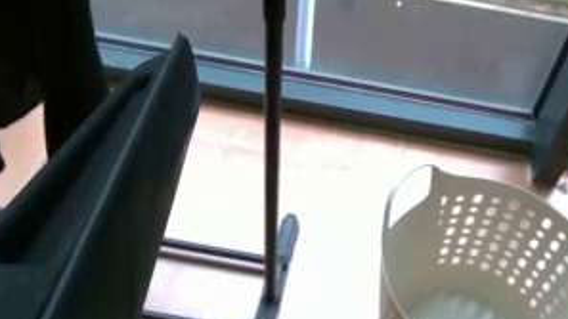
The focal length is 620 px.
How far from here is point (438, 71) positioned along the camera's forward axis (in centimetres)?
171.9

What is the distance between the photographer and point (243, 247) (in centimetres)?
144.2

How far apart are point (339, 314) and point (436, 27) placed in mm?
779

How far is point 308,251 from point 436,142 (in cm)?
51.5

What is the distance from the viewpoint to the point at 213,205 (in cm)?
150.8

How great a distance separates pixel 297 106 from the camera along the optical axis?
172.4 cm

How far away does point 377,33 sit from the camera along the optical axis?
5.429ft

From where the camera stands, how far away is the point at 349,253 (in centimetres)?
143.2

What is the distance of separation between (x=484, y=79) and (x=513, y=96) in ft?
0.364

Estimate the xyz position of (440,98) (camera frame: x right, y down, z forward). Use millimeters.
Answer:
(460, -177, 1769)

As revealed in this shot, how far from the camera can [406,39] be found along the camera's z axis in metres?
1.653

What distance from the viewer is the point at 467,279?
1367mm

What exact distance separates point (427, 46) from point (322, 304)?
0.752 meters

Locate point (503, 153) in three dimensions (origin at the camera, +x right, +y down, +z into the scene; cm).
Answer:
(62.8, -1.3, 171.1)

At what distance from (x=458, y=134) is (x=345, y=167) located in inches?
14.40

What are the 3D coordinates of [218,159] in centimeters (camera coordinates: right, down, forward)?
(-15.3, -0.2, 158.3)

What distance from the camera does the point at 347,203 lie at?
1517 mm
